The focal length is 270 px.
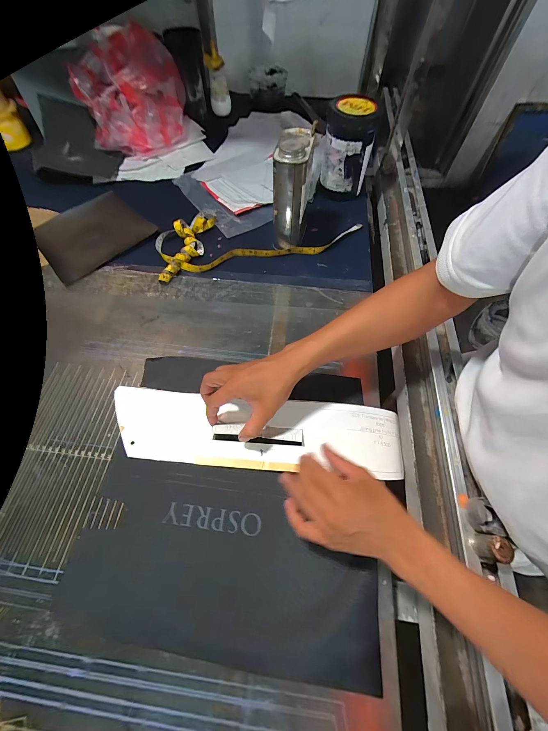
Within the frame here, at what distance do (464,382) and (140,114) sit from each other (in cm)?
89.4

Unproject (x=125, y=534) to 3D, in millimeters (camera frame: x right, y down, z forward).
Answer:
(-188, 215, 340)

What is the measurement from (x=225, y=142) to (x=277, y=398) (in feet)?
2.589

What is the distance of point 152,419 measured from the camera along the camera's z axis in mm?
404

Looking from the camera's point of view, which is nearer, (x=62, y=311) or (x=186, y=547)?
(x=186, y=547)

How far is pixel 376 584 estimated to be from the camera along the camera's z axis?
316mm

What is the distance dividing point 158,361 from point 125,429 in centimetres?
12.0

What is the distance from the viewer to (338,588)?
0.317 metres

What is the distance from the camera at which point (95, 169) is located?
27.25 inches

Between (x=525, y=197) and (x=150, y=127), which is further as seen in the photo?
(x=150, y=127)

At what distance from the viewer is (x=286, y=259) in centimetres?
57.0

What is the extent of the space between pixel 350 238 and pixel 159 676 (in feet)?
2.454

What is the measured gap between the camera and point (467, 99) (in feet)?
5.958

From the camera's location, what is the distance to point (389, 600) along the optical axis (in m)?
0.311

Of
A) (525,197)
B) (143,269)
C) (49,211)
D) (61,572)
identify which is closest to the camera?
(525,197)

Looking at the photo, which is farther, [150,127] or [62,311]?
[150,127]

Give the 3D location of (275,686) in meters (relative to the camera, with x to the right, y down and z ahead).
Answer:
(0.001, 0.334, 0.278)

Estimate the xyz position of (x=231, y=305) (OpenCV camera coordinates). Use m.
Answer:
(-0.081, -0.113, 0.505)

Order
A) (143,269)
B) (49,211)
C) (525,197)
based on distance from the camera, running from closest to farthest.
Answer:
(525,197)
(143,269)
(49,211)

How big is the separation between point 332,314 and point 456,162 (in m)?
2.343

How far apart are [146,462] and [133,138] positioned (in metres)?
0.791

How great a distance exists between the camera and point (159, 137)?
0.688m

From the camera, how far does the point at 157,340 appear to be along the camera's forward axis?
471 mm
